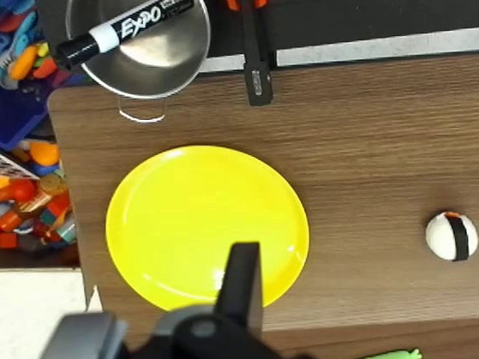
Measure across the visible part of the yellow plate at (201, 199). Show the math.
True size ≈ 18.6 cm
Edges: (107, 231), (307, 222)
Size in pixels = √((307 − 107)² + (231 − 222)²) = 200 px
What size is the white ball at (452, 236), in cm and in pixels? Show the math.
True size ≈ 4.7 cm
Edges: (426, 236), (477, 236)
Size in pixels = 477 − 426 = 51 px
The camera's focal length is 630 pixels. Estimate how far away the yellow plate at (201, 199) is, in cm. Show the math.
Depth = focal length × true size / size in pixels = 630 × 18.6 / 200 = 58.6 cm
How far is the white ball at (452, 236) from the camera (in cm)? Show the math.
Depth = focal length × true size / size in pixels = 630 × 4.7 / 51 = 58.1 cm
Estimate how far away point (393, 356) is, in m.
0.679
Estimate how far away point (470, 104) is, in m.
0.555
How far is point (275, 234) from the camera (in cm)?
60.2
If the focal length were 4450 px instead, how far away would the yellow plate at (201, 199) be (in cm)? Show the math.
Depth = focal length × true size / size in pixels = 4450 × 18.6 / 200 = 413.9 cm
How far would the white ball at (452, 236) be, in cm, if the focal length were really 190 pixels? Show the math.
Depth = focal length × true size / size in pixels = 190 × 4.7 / 51 = 17.5 cm
